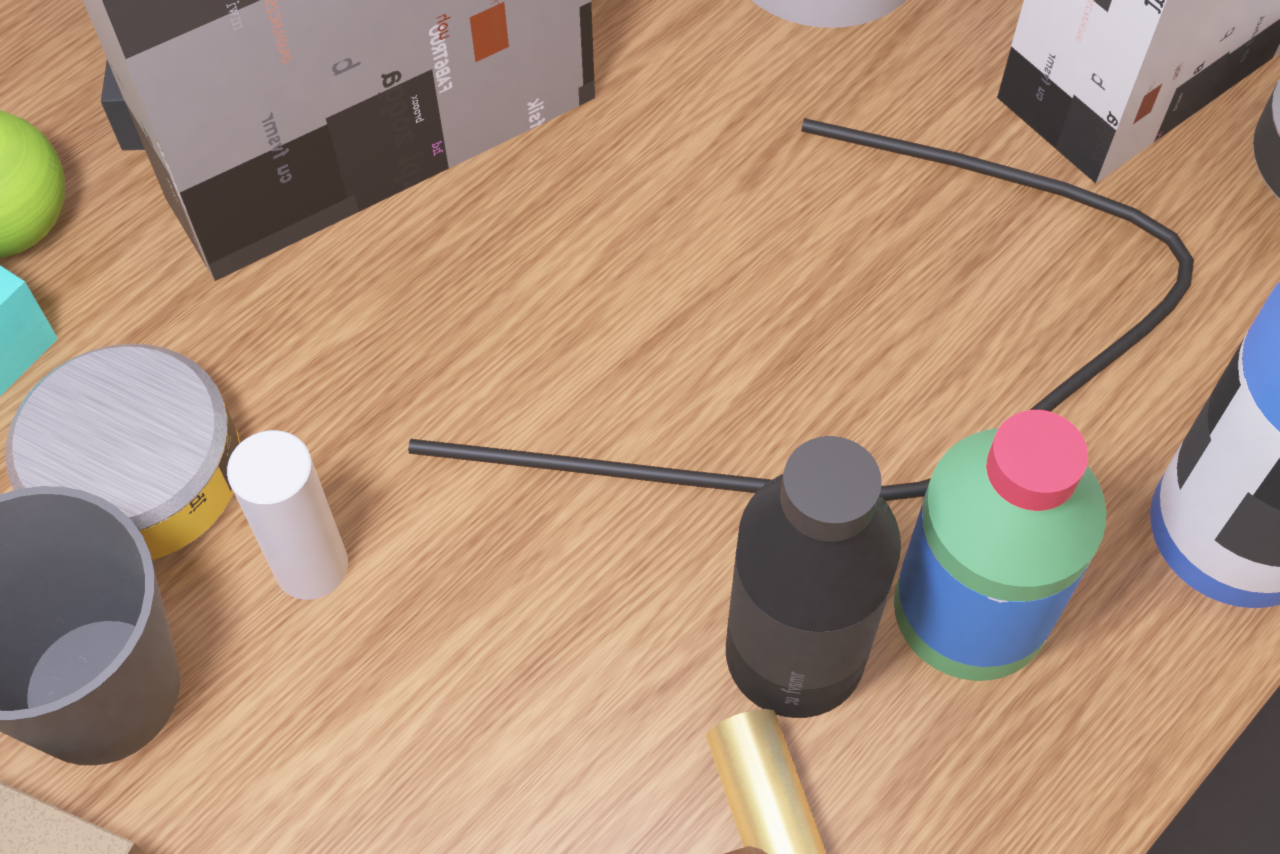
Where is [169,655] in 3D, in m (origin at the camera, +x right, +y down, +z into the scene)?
(-0.168, 0.082, 0.597)

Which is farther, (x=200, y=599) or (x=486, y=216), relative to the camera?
(x=486, y=216)

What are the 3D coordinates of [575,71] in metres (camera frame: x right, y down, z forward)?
(-0.029, -0.158, 0.741)

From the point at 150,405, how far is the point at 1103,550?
0.376m

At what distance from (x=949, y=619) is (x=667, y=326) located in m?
0.187

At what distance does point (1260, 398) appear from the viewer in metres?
0.547

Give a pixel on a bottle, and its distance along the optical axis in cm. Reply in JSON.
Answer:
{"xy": [999, 546], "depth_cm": 54.6}

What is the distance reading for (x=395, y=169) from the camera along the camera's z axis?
0.724m

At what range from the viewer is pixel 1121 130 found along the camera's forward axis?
2.335 feet

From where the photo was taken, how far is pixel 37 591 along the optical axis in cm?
60.9

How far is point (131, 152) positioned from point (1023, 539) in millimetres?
441

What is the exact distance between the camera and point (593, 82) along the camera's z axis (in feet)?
2.475

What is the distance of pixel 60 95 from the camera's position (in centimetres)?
76.7

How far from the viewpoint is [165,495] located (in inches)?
24.71

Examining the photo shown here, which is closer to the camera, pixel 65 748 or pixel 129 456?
pixel 65 748

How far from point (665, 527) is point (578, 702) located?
0.080 meters

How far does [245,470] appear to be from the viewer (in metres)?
0.577

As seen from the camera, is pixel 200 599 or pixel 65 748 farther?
pixel 200 599

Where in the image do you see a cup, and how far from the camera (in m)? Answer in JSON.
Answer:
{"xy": [80, 629], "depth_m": 0.635}
